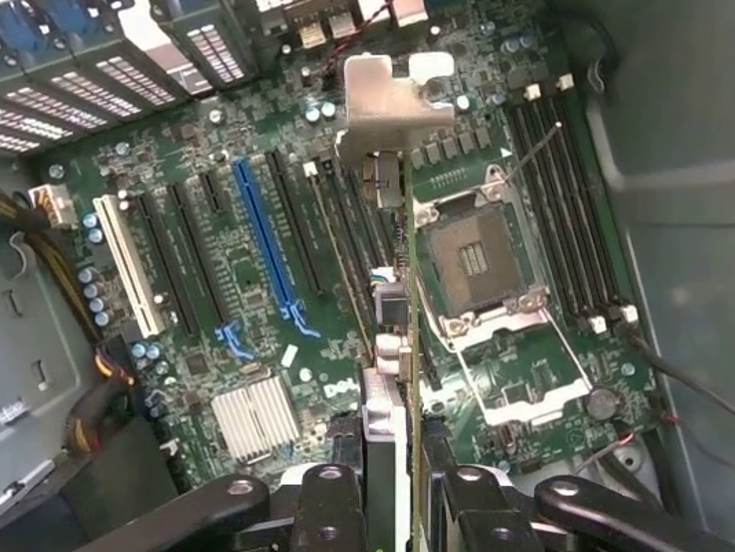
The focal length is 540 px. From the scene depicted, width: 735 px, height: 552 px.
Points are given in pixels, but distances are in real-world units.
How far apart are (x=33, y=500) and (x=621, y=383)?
327mm

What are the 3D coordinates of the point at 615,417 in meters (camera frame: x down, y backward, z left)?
(0.091, -0.350, -0.159)

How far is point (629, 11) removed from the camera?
26.3cm

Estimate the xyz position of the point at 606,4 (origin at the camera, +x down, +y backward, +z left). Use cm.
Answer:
(-14.0, -27.8, -12.3)

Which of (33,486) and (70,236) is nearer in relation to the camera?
(33,486)

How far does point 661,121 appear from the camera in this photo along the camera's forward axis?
26.8 centimetres

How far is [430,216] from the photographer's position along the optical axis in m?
0.328

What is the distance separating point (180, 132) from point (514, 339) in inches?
9.39

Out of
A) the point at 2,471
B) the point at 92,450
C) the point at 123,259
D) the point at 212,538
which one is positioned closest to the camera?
the point at 212,538

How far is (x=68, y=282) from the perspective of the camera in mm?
309

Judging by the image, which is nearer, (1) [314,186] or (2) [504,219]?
(1) [314,186]

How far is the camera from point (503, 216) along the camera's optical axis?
13.05 inches

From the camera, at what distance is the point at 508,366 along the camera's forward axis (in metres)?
0.343

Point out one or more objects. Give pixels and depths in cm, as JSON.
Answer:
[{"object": "gpu", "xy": [392, 416], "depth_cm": 14.0}, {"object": "CPU socket", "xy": [475, 256], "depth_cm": 33.3}]

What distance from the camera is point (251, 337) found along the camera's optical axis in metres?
0.330

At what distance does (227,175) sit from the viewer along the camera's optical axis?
32.0cm

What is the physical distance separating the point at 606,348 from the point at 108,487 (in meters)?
0.293

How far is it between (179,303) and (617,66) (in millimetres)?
277
